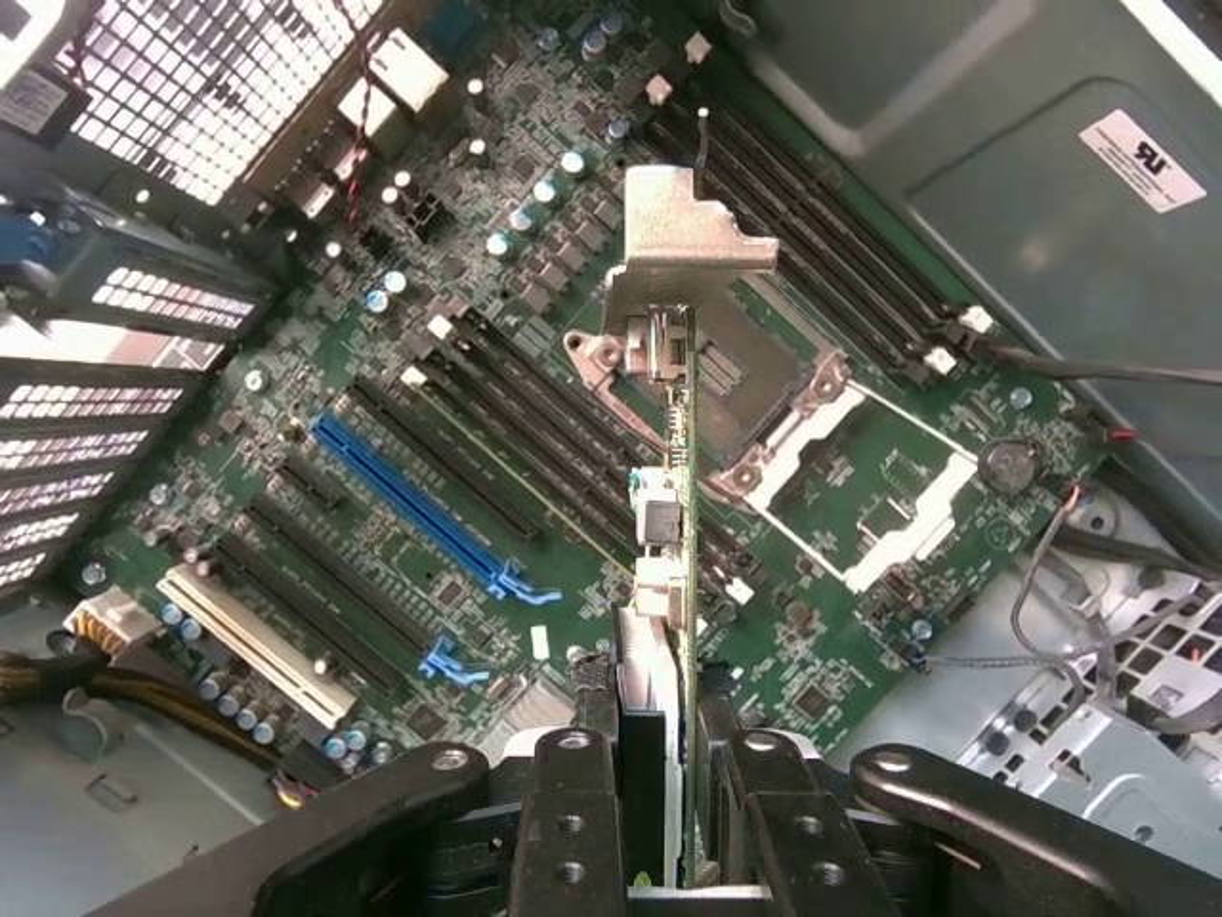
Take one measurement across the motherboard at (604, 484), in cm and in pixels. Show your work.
Real size ≈ 29.4 cm
Endpoints: (300, 229), (871, 708)
Size in the image = √((871 - 300)² + (708 - 229)²) = 745 px
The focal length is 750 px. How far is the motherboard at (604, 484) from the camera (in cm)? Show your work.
Distance from the camera = focal length · real size / size in the image = 750 · 29.4 / 745 = 29.6 cm
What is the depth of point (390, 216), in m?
0.283
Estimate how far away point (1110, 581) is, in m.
0.328
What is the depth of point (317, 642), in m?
0.297
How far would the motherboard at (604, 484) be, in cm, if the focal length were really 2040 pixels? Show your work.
Distance from the camera = focal length · real size / size in the image = 2040 · 29.4 / 745 = 80.5 cm
